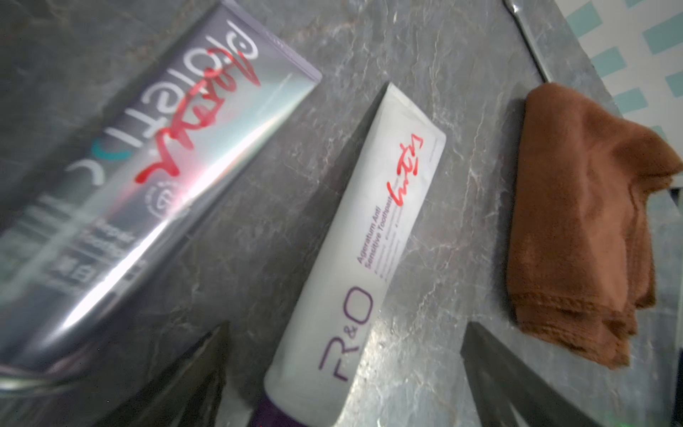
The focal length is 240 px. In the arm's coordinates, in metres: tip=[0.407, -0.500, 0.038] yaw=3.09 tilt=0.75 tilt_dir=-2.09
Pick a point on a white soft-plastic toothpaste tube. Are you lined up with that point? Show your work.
White soft-plastic toothpaste tube: at (355, 259)
Going straight down, the gripper lands at: (329, 332)
Error right in the image ~ 0.004 m
Error up in the image ~ 0.030 m
Image right, in the arm's axes = (cos(yaw), sin(yaw)) = (cos(3.09), sin(3.09)) = (-0.999, 0.052)
Image up, in the arm's axes = (-sin(yaw), cos(yaw)) = (-0.052, -0.999)
Move = error right * image right + error up * image up = 0.004 * (-0.999, 0.052) + 0.030 * (-0.052, -0.999) = (-0.006, -0.030) m
Target = tip + move = (0.407, -0.500) + (-0.006, -0.030) = (0.401, -0.530) m
Distance to move = sqrt((-0.006)**2 + (-0.030)**2) = 0.031 m
Lined up (within 0.02 m)? 0.031 >= 0.02, so no
